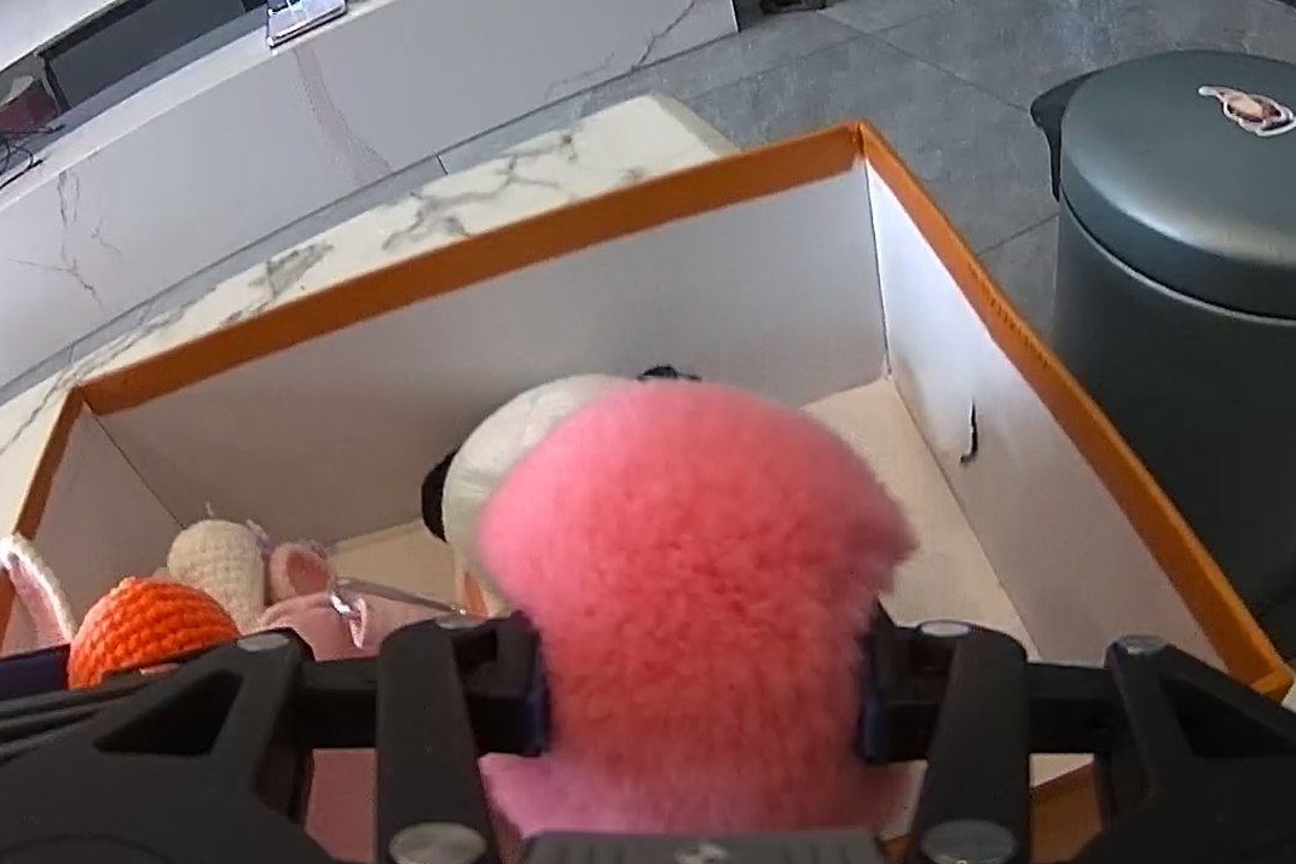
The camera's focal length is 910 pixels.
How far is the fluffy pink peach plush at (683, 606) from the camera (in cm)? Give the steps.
Real size ≈ 4.5 cm
Opposite edges: (519, 609), (870, 604)
Size in pixels = sqrt((870 - 519)^2 + (609 - 604)^2) = 351 px
Depth = focal length * real size / size in pixels = 910 * 4.5 / 351 = 11.7 cm
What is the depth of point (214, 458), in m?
0.288
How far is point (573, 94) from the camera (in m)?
1.560
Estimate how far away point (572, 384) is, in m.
0.272
